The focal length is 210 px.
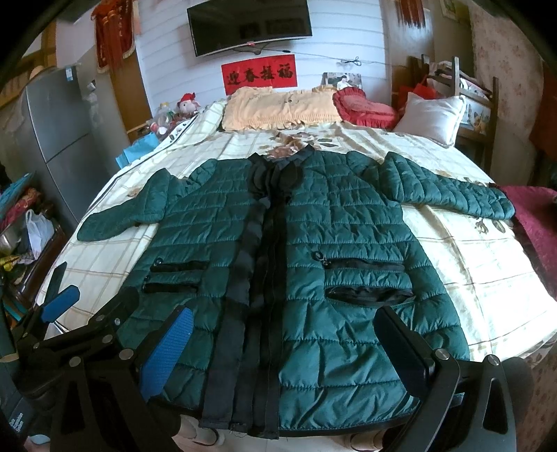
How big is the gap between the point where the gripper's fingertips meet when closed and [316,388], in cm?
9.9

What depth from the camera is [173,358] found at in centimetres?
8.0

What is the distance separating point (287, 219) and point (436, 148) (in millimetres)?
736

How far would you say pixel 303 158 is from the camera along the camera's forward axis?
489mm

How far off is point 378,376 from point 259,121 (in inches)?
47.30

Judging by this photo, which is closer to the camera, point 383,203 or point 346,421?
point 346,421

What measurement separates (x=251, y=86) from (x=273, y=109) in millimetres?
382

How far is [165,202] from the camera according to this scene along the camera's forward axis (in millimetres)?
416

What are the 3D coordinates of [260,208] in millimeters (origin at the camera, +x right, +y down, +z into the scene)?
(-34, -66, 359)

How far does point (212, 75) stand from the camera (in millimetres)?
1068

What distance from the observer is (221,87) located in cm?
113.8

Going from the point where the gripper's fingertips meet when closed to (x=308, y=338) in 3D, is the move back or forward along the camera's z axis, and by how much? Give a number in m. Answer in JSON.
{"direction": "forward", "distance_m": 0.066}

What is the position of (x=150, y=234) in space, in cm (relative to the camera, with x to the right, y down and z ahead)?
(-27.8, -2.7, 39.9)

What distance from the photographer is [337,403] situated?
14.6 centimetres

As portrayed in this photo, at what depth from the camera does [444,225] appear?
0.310 metres

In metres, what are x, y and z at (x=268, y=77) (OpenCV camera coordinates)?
(-0.076, -1.122, 1.088)

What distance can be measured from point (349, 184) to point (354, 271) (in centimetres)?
21.2

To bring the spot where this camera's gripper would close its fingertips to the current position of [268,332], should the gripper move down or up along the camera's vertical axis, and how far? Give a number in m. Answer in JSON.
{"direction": "down", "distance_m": 0.051}

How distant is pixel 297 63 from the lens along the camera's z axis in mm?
1000

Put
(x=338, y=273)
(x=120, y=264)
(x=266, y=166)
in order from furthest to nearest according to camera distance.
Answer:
(x=266, y=166) → (x=120, y=264) → (x=338, y=273)

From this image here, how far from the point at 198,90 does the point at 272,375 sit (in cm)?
166.0

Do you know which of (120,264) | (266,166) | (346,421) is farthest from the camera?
(266,166)

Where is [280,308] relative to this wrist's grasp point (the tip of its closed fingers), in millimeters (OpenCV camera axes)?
(-1, 29, 95)

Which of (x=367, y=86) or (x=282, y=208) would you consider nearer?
(x=282, y=208)

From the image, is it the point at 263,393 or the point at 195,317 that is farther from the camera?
the point at 195,317

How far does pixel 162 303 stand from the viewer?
23.5 centimetres

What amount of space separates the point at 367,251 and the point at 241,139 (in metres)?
0.719
